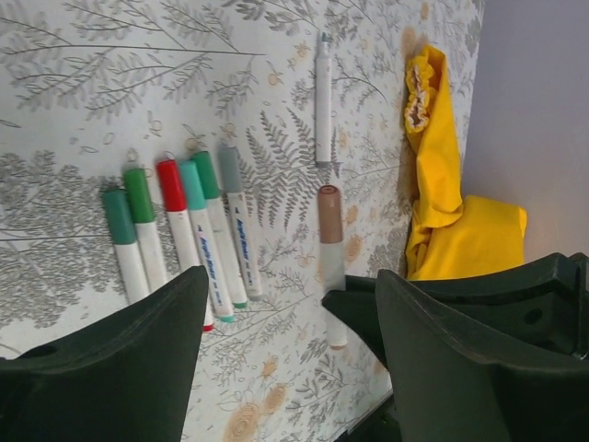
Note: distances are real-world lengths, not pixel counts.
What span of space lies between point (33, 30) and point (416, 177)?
444mm

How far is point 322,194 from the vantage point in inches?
7.78

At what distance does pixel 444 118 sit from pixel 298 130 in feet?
0.793

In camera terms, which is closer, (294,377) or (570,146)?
(294,377)

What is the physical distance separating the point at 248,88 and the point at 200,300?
0.628ft

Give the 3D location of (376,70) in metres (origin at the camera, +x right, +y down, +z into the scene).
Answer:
(0.085, -0.156, 0.409)

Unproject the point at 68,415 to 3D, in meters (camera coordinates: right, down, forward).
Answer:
(-0.034, 0.029, 0.059)

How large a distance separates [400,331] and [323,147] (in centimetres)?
25.4

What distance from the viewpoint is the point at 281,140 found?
1.044 feet

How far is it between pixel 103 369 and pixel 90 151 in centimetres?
17.2

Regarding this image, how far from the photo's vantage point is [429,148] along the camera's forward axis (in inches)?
18.51

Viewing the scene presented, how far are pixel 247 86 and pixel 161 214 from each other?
0.360ft

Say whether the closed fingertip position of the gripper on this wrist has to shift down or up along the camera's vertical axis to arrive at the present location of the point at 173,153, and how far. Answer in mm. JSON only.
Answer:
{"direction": "up", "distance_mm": 62}

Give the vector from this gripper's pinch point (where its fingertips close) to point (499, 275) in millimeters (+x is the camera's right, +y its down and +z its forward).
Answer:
(103, 7, 46)

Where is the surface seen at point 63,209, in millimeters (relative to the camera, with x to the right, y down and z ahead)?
(-119, -6, 204)

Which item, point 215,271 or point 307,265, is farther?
point 307,265

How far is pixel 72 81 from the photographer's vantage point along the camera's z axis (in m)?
0.198

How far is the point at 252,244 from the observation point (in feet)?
0.974

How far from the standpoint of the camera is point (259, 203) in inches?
12.28

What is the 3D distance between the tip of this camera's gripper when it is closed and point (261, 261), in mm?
179

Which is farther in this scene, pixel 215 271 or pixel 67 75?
pixel 215 271

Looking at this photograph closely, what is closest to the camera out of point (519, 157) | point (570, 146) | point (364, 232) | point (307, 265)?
point (307, 265)

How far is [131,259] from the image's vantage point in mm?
227

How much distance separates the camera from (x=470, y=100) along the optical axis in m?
0.639

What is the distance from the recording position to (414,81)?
454 mm

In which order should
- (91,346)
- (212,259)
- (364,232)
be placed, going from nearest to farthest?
(91,346), (212,259), (364,232)

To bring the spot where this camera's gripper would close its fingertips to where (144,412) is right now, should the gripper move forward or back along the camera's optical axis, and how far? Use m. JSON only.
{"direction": "back", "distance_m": 0.062}
